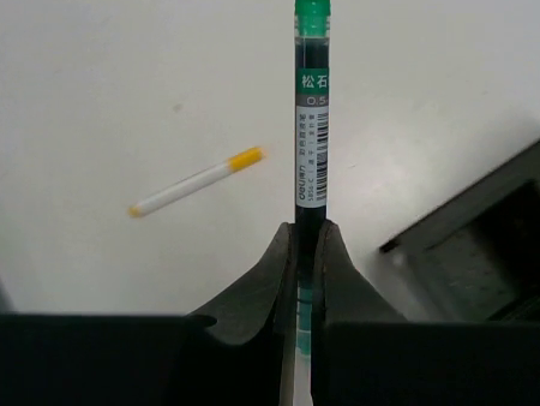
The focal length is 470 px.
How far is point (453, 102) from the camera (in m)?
0.42
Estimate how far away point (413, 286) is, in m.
0.39
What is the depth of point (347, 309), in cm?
8.2
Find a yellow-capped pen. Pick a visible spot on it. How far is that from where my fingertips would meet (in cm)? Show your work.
Where the fingertips would meet: pixel (311, 236), depth ≈ 14.9 cm
Yellow-capped pen: pixel (237, 163), depth ≈ 41.0 cm
Ahead = object depth - fingertip depth = 41.0 - 14.9 = 26.1 cm
Right of the fingertips ≈ -7.6 cm
Down from the fingertips ≈ -3.4 cm
Total distance = sqrt(ahead^2 + right^2 + down^2) = sqrt(26.1^2 + (-7.6)^2 + (-3.4)^2) = 27.4 cm
